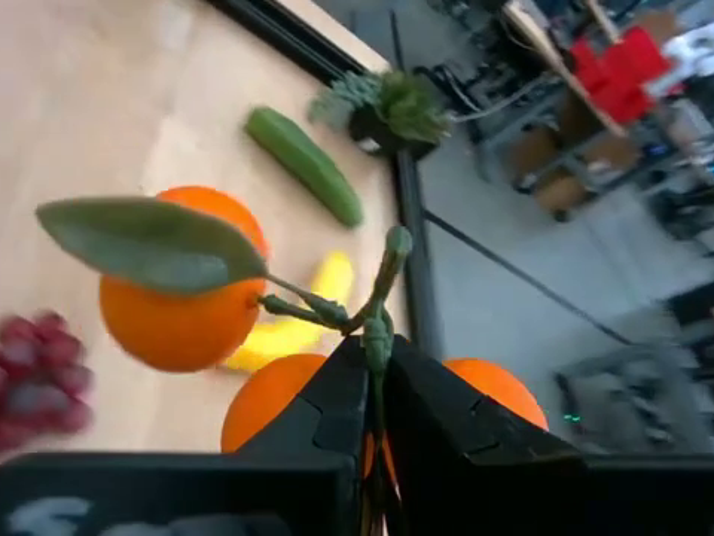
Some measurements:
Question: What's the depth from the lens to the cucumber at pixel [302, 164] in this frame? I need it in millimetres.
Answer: 490mm.

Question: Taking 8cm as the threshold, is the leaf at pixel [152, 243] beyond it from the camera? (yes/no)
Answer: Yes.

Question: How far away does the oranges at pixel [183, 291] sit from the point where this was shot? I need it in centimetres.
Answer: 9.9cm.

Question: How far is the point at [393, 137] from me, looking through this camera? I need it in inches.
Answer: 23.4in.

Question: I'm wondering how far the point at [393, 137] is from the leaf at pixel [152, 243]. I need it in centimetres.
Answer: 52.9cm.

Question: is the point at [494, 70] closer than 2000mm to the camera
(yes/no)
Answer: No.

